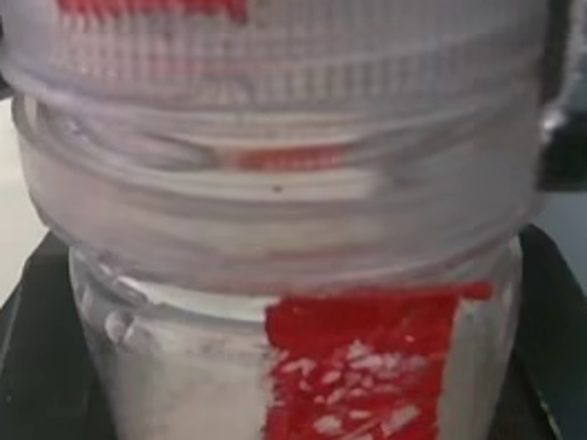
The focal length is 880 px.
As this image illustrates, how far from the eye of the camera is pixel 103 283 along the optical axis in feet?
0.199

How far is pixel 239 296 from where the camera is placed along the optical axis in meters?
0.056

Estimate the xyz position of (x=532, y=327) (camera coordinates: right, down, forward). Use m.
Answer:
(0.017, 0.008, 0.068)

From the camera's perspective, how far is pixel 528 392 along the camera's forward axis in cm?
6.5

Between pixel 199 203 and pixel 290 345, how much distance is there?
0.42 inches

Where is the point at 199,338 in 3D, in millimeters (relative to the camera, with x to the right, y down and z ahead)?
(-6, 8, 58)

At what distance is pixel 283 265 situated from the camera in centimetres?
5.5

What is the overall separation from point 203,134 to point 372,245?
1.2cm

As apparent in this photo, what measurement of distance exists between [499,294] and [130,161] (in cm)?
2.6

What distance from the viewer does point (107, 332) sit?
0.202ft

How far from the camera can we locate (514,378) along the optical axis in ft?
0.218

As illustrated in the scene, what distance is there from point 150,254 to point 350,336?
1.4 centimetres

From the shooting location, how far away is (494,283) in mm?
60

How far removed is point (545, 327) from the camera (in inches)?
2.69

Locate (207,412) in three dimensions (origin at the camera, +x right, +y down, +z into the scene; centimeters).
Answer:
(-0.6, 1.3, 6.0)

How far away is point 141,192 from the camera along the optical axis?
2.20 inches
